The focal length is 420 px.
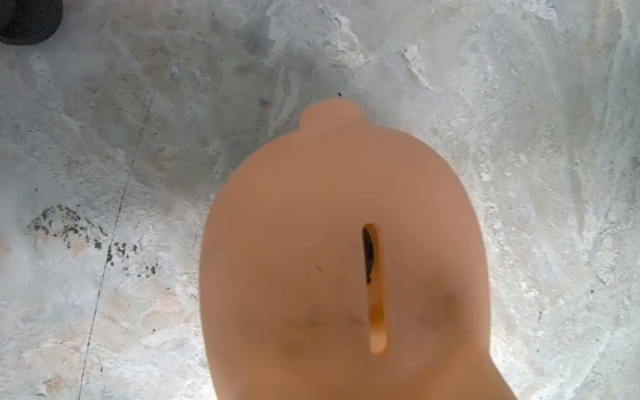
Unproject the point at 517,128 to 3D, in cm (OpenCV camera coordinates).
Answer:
(10.8, -3.7, 22.1)

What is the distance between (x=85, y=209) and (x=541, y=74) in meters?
0.241

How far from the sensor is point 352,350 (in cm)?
11.3

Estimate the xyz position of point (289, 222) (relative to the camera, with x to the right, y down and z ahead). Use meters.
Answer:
(-0.009, 0.006, 0.125)

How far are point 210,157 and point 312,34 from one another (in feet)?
0.252

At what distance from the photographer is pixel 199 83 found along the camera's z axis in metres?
0.206

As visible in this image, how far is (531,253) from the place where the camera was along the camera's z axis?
22.4 centimetres

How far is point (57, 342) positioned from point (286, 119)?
0.471 ft

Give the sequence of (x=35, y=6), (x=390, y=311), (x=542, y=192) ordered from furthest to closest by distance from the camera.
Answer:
(x=542, y=192) > (x=35, y=6) > (x=390, y=311)

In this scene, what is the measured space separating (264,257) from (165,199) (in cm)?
10.2

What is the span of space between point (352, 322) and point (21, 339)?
172 millimetres

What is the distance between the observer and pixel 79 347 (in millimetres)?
206

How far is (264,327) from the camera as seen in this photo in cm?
12.0

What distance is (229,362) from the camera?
4.92 inches

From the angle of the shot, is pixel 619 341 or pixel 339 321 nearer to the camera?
pixel 339 321

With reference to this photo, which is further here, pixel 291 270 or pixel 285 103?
pixel 285 103

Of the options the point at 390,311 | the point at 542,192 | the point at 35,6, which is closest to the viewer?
the point at 390,311

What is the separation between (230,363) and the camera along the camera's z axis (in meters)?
0.125

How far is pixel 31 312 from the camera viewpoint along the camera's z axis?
20.4 cm

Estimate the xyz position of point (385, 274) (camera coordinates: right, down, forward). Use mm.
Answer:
(18, 19, 116)

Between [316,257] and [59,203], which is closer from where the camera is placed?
[316,257]

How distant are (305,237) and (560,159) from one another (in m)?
0.175

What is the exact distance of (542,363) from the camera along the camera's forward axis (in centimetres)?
22.7
